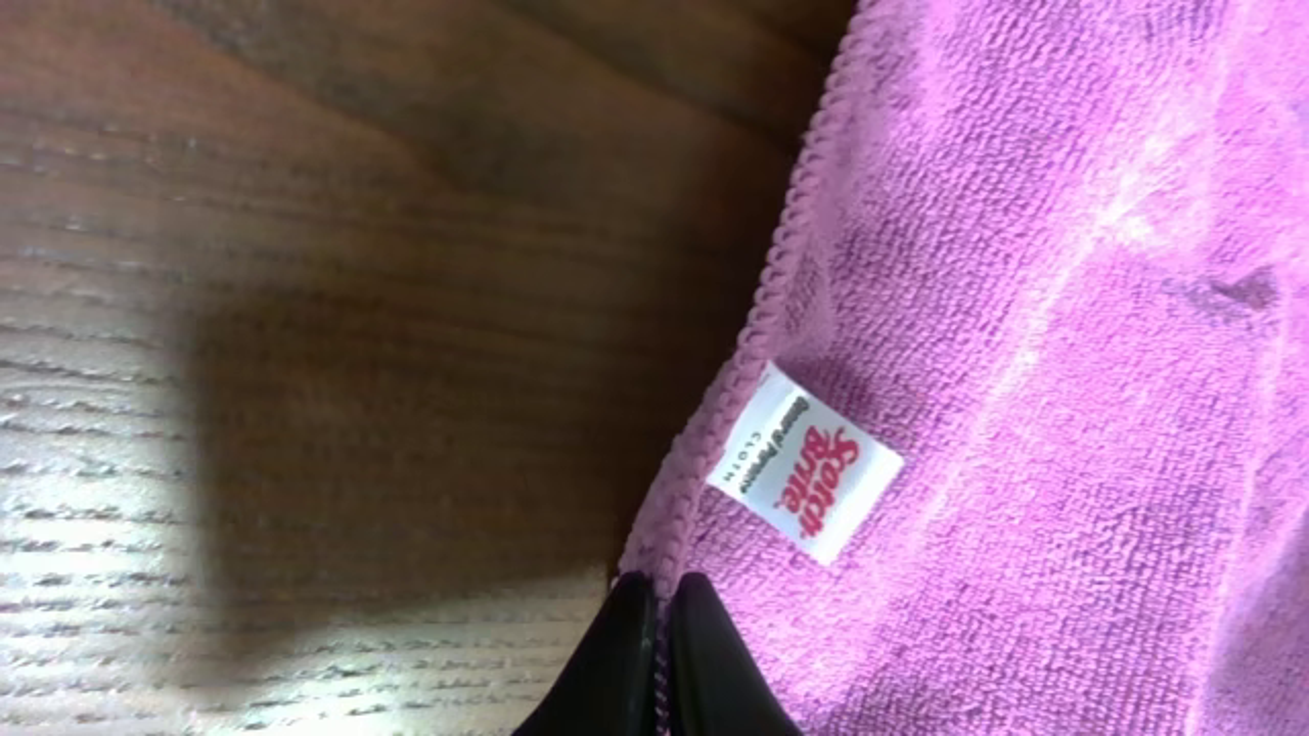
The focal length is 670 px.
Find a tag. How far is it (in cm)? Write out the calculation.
Location: (802, 469)
Edges: (762, 516), (836, 413)
Span in the image = √((836 - 762)² + (516 - 413)²) = 127 px
Physical span ≈ 2.0 cm
Depth = focal length · physical span / span in the image = 670 · 2.0 / 127 = 10.6 cm
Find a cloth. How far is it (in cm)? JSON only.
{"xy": [1033, 297], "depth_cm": 11.3}
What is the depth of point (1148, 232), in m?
0.12
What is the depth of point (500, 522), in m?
0.10
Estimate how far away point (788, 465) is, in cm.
10.3
